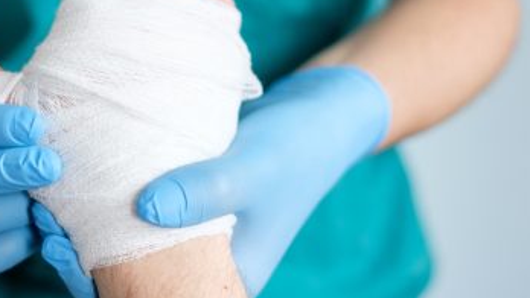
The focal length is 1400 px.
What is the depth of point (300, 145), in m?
0.733
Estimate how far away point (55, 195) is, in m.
0.681
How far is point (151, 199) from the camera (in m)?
0.655
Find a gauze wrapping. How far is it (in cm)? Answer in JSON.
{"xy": [130, 104], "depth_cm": 66.7}
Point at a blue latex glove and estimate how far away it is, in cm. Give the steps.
Position in the image: (261, 171)
Endpoints: (72, 289), (386, 98)
Size in the image = sqrt((386 - 72)**2 + (289 - 98)**2) = 368 px
Actual size ~ 19.1 cm
Distance = focal length * actual size / size in the image = 1400 * 19.1 / 368 = 72.7 cm
